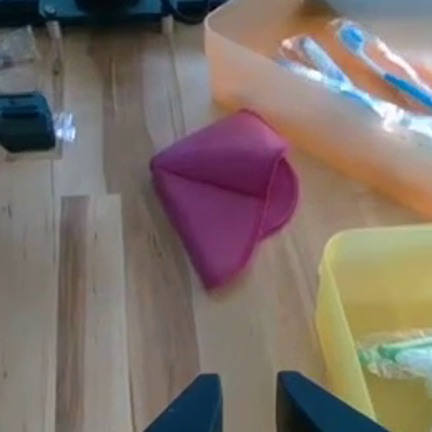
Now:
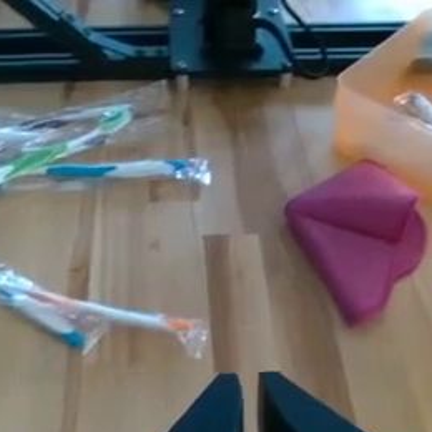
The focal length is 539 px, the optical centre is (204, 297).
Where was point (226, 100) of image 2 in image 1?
[102, 49]
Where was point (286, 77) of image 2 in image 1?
[168, 22]
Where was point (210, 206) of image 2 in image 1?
[71, 165]
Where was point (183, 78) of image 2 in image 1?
[54, 25]
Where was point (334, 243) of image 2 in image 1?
[197, 201]
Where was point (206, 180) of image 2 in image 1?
[70, 136]
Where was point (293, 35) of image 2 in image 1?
out of view
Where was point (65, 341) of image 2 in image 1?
out of view
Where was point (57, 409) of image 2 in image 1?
out of view
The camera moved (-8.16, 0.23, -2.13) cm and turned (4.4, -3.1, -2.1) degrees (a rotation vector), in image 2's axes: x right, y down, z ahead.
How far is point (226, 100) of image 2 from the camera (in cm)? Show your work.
In image 1: (102, 49)
Lens distortion: small
Without the rotation = (102, 49) rotated by (-4.4, 3.1, 2.1) degrees = (143, 96)
Parallax in x = 143 - 226 = -83 px
Pixels from centre = 143 - 204 = -61 px
Depth = (focal length · move right - pixels from centre · move ahead) / parallax = (539 · (-8.16) - (-61) · (-2.13)) / (-83) = (-4398.24 - 129.93) / (-83) = -4528.17 / (-83) = 54.6 cm
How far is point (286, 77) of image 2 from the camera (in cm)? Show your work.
In image 1: (168, 22)
Lens distortion: small
Without the rotation = (168, 22) rotated by (-4.4, 3.1, 2.1) degrees = (207, 72)
Parallax in x = 207 - 286 = -79 px
Pixels from centre = 207 - 204 = 3 px
Depth = (focal length · move right - pixels from centre · move ahead) / parallax = (539 · (-8.16) - 3 · (-2.13)) / (-79) = (-4398.24 - (-6.39)) / (-79) = -4391.85 / (-79) = 55.6 cm
